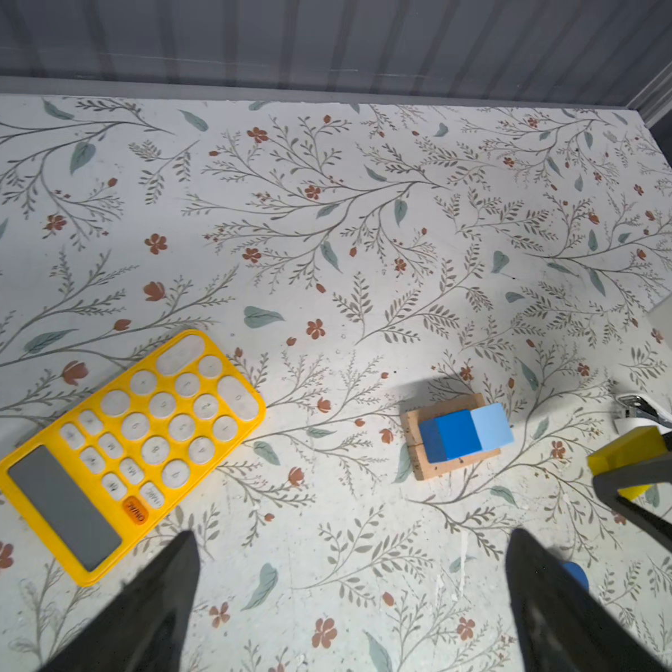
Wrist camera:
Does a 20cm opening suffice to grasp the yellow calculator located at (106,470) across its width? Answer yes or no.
Yes.
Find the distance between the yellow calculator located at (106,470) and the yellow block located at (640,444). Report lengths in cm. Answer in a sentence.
Measured point to point, the yellow calculator located at (106,470) and the yellow block located at (640,444) are 34.7cm apart.
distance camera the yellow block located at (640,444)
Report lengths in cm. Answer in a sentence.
Looking through the camera, the yellow block located at (640,444) is about 25.6cm away.
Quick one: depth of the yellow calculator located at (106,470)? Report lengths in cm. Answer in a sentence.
Measured from the camera, the yellow calculator located at (106,470) is 23.1cm away.
